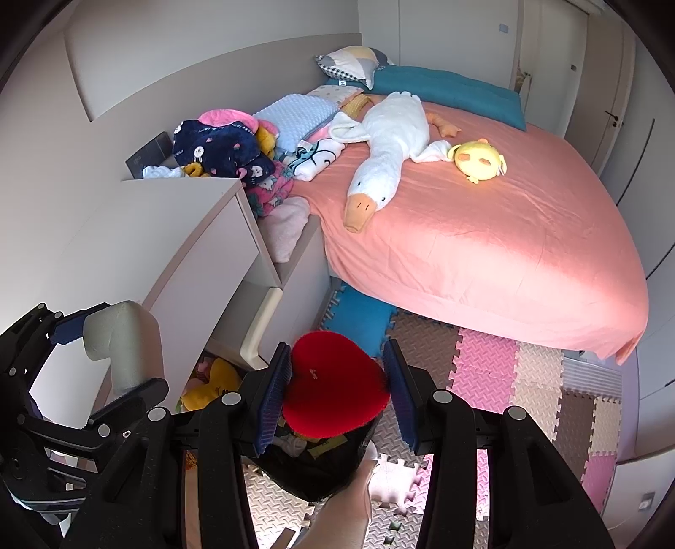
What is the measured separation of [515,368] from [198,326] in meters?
1.108

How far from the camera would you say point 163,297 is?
29.7cm

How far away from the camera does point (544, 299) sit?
2.143 feet

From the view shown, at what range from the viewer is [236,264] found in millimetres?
456

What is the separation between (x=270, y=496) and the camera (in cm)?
65.2

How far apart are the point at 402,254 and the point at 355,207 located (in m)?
0.210

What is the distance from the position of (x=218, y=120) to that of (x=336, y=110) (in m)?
0.563

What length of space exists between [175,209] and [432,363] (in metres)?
0.944

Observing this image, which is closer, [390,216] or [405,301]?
[390,216]

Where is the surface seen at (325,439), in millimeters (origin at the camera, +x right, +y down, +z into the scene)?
(-41, 525, 761)

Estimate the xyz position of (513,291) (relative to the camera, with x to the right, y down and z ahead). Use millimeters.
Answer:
(565, 24, 694)

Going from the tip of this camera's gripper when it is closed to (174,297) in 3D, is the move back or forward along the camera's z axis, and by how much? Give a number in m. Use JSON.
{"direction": "forward", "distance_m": 0.189}

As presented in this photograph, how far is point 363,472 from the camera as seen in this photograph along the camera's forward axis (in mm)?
582

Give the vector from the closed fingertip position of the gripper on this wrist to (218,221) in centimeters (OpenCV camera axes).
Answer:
(-19.0, -13.4, 24.3)

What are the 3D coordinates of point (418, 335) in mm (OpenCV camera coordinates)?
(321, 208, 985)

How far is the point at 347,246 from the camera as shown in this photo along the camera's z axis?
833 mm

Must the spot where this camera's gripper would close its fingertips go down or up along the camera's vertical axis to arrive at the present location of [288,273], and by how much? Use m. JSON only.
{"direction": "up", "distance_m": 0.065}

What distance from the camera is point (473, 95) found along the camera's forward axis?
1.176 meters

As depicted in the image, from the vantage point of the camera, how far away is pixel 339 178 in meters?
0.806

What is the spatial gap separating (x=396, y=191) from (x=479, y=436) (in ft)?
2.569

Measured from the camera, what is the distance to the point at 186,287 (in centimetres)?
33.9

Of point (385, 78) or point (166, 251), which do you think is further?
point (385, 78)

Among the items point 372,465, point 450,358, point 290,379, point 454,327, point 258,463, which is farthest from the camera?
point 454,327

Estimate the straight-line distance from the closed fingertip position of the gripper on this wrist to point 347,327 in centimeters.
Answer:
92.8

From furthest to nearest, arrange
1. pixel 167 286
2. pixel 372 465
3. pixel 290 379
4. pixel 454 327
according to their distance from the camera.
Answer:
pixel 454 327, pixel 372 465, pixel 167 286, pixel 290 379

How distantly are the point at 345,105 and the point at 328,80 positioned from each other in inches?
23.70

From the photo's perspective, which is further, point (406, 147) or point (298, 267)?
point (406, 147)
